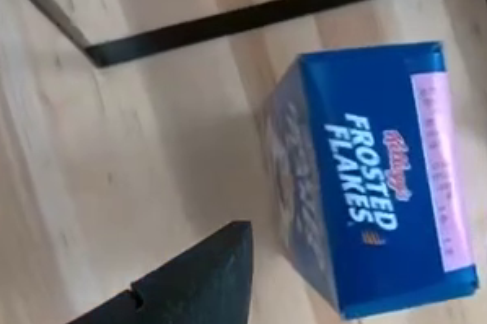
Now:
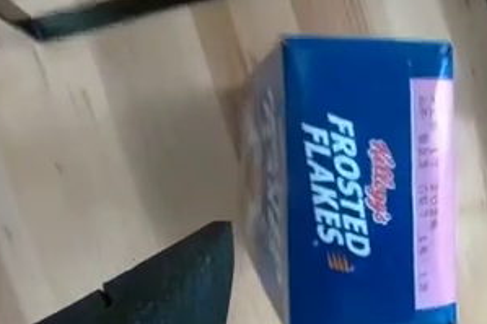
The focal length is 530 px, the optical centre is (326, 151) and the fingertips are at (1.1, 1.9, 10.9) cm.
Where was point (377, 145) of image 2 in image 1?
[390, 134]
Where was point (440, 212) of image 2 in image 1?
[453, 185]
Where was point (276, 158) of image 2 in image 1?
[304, 161]
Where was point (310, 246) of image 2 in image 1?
[345, 227]
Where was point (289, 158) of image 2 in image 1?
[317, 155]
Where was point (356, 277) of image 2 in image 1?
[388, 248]
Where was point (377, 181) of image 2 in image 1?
[395, 165]
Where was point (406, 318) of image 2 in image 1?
[436, 280]
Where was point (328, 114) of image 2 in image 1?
[345, 114]
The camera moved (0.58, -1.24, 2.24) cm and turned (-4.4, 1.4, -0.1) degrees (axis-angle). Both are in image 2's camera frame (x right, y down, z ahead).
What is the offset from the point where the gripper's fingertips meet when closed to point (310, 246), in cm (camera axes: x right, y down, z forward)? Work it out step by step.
In image 1: (345, 227)
Lens distortion: small
With the camera's turn undone = (345, 227) rotated by (4.4, -1.4, 0.1) degrees = (332, 186)
Parallax in y = 186 - 246 = -60 px
Pixels from centre = 186 - 151 = 35 px
Depth = (focal length * move down - pixels from centre * move ahead) / parallax = (530 * (-1.24) - 35 * 2.24) / (-60) = (-657.2 - 78.4) / (-60) = -735.6 / (-60) = 12.3 cm
Right of the camera = (x - centre x) * depth / focal length = (310 - 326) * 12.3 / 530 = -0.4 cm
Down from the camera = (y - centre y) * depth / focal length = (246 - 151) * 12.3 / 530 = 2.2 cm
Offset = (right, down, depth) - fingertips = (-0.4, 2.2, 12.3) - (1.1, 1.9, 10.9) = (-1.5, 0.3, 1.4) cm
Between the fingers? maybe
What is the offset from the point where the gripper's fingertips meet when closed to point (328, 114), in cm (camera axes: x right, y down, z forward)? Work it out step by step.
In image 1: (345, 114)
Lens distortion: small
With the camera's turn undone = (345, 114) rotated by (4.4, -1.4, 0.1) degrees = (332, 73)
Parallax in y = 73 - 114 = -41 px
Pixels from centre = 73 - 151 = -78 px
Depth = (focal length * move down - pixels from centre * move ahead) / parallax = (530 * (-1.24) - (-78) * 2.24) / (-41) = (-657.2 - (-174.72)) / (-41) = -482.48 / (-41) = 11.8 cm
Right of the camera = (x - centre x) * depth / focal length = (328 - 326) * 11.8 / 530 = 0.0 cm
Down from the camera = (y - centre y) * depth / focal length = (114 - 151) * 11.8 / 530 = -0.8 cm
Offset = (right, down, depth) - fingertips = (0.0, -0.8, 11.8) - (1.1, 1.9, 10.9) = (-1.1, -2.7, 0.9) cm
Between the fingers? no
